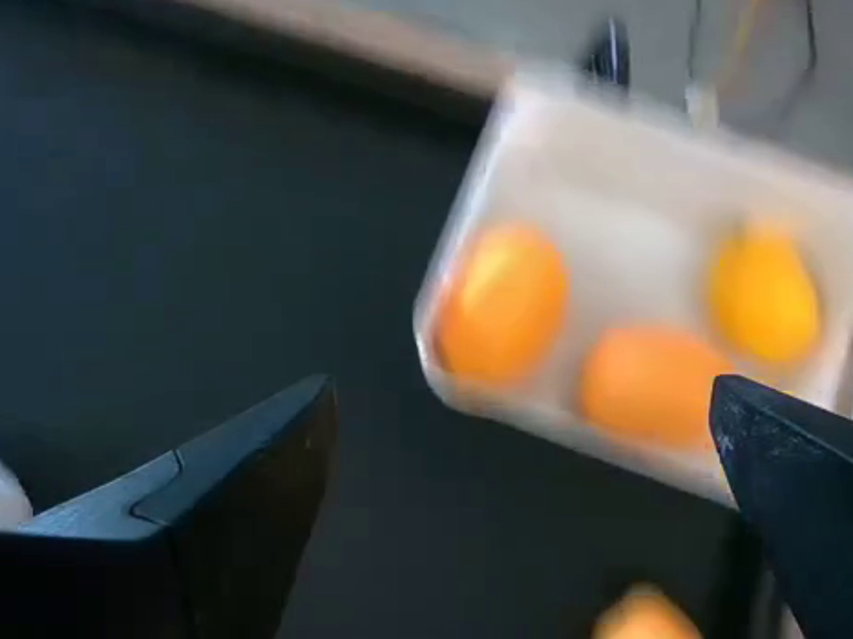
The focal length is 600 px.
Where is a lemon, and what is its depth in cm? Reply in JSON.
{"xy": [764, 298], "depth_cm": 29.2}
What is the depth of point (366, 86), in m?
0.33
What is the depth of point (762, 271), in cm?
29.5
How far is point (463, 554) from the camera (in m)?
0.31
